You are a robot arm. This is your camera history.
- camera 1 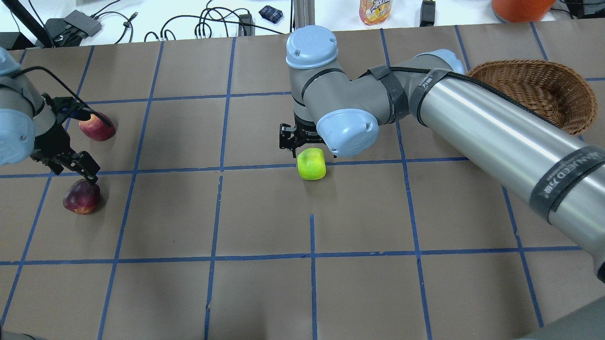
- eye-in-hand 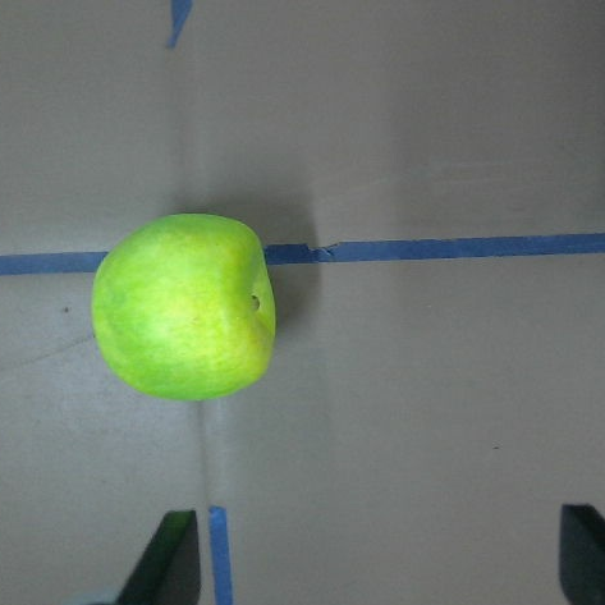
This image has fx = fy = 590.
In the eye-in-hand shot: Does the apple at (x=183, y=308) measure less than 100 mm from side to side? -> yes
